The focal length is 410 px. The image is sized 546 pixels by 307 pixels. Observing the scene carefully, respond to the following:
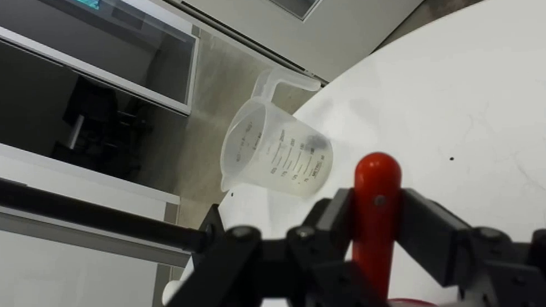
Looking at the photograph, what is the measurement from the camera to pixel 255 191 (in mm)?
516

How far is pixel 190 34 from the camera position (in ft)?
14.481

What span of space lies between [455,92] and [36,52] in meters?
3.868

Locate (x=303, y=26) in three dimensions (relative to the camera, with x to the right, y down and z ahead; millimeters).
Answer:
(116, -475, 1537)

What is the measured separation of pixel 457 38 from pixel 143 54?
4.106m

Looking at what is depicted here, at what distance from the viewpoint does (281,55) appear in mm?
1608

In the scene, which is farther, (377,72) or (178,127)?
(178,127)

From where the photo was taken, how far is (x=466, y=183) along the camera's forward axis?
257 millimetres

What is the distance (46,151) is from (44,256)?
1375 mm

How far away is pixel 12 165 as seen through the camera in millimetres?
2755

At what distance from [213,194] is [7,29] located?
91.02 inches

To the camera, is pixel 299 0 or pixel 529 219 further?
pixel 299 0

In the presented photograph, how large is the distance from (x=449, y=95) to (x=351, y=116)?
11.3cm

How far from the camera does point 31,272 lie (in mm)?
2312

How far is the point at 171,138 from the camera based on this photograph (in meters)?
4.114

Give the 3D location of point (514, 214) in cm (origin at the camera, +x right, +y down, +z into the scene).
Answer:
(13.7, 3.5, 22.3)

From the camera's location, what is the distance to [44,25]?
364.1 centimetres

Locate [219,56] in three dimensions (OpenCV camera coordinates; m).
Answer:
(-0.448, -0.823, 3.526)

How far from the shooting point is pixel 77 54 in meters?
3.685

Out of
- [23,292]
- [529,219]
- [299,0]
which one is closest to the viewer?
[529,219]

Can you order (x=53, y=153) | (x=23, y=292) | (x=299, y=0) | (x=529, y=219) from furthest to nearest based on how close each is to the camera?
(x=53, y=153), (x=23, y=292), (x=299, y=0), (x=529, y=219)

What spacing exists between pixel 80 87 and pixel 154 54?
30.93 inches

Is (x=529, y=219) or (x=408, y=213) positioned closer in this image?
(x=408, y=213)
